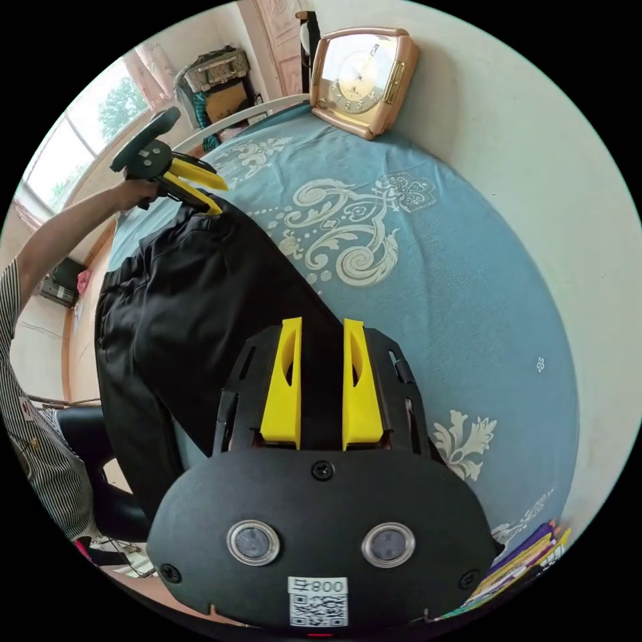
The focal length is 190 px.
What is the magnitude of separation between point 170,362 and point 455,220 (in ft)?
1.469

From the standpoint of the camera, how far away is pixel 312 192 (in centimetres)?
26.4

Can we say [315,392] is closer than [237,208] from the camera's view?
Yes

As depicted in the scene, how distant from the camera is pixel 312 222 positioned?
0.248 metres

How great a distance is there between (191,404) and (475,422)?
1.094 feet

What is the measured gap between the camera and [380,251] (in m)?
0.221

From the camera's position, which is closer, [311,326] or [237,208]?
[311,326]

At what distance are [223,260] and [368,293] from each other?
201mm

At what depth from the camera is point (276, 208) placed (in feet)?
0.869

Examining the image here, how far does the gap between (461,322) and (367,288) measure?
0.380ft

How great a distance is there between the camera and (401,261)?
20.8 centimetres

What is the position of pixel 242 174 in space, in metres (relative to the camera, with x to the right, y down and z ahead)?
(-0.173, -0.330, 0.306)

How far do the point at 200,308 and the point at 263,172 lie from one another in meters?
0.305

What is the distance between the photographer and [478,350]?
0.165m

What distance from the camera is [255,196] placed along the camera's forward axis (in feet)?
0.922

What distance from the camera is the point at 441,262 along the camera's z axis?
0.644 ft

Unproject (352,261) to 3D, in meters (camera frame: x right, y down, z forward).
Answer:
(0.037, -0.082, 0.224)

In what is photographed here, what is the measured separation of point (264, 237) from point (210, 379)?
0.199 metres

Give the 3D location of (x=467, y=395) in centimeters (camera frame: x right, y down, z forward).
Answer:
(15.6, 7.3, 15.7)

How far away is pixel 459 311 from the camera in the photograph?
7.06 inches
